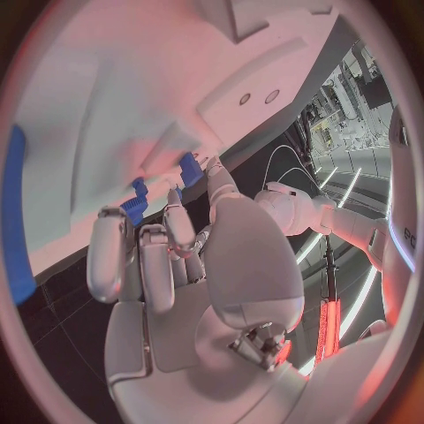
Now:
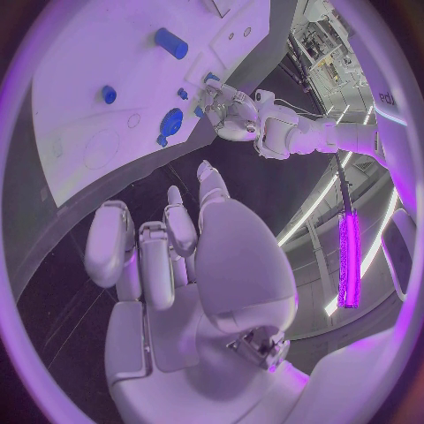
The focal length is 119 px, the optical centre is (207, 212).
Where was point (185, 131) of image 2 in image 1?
[158, 205]
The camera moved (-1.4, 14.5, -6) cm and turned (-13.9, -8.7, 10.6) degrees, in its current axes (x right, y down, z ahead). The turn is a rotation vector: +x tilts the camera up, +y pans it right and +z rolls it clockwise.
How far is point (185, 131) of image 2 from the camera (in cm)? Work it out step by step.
In image 1: (158, 205)
Lens distortion: too large to triangulate
Estimated depth ≈ 34.3 cm
